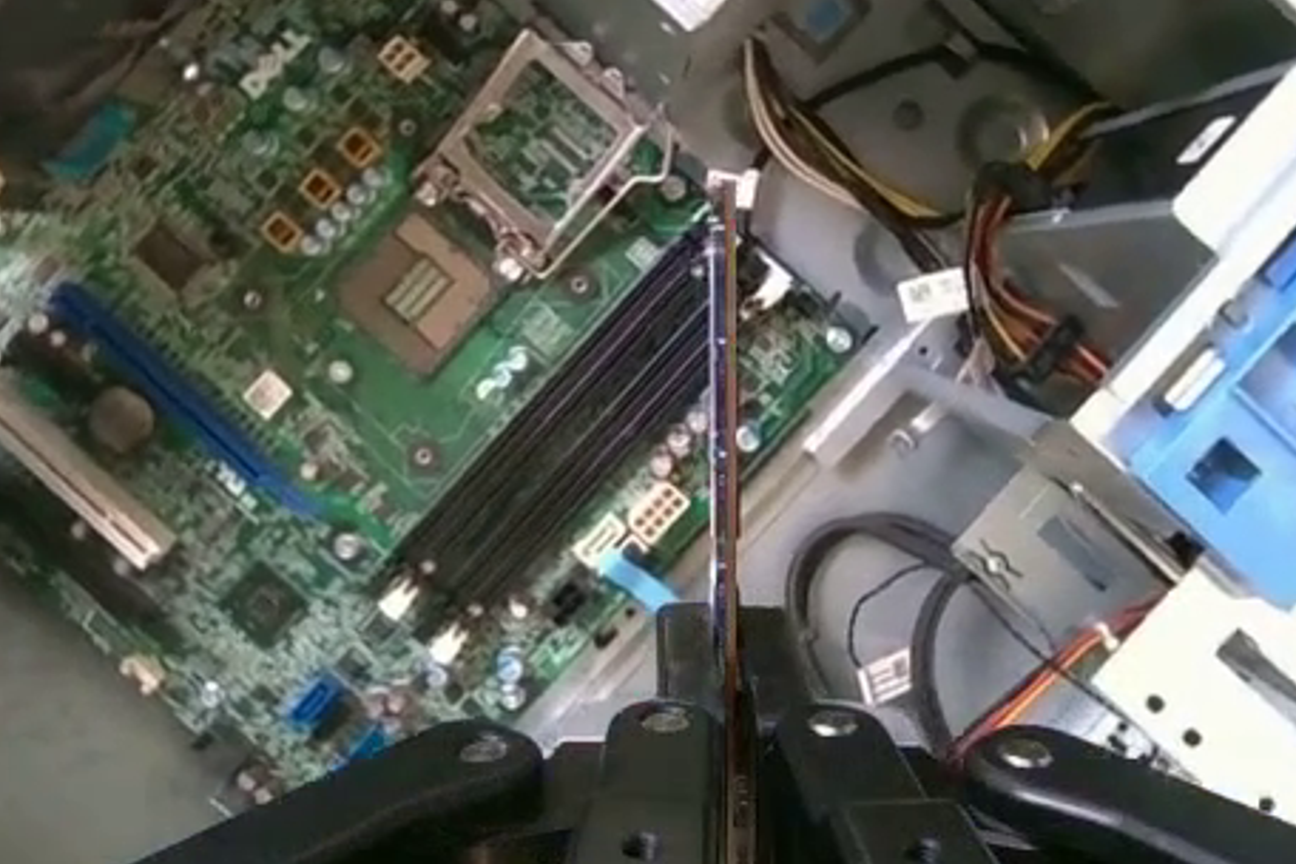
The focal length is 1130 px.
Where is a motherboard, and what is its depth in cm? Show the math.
Position in the image: (314, 387)
Opposite edges: (87, 636), (627, 91)
Span in pixels = sqrt((627 - 87)**2 + (636 - 91)**2) = 767 px
Physical span ~ 24.9 cm
Distance = focal length * physical span / span in pixels = 1130 * 24.9 / 767 = 36.7 cm
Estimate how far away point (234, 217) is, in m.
0.361
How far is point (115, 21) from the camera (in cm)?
28.9
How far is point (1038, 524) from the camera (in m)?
0.320
